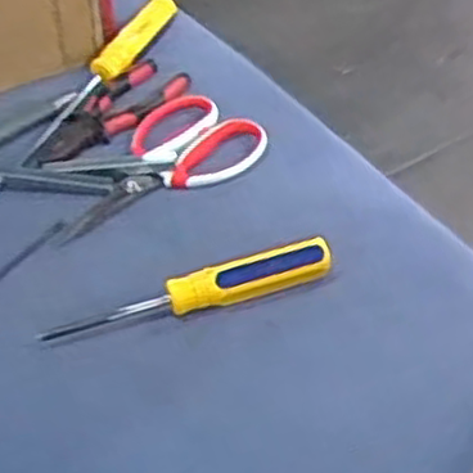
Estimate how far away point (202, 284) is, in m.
0.562
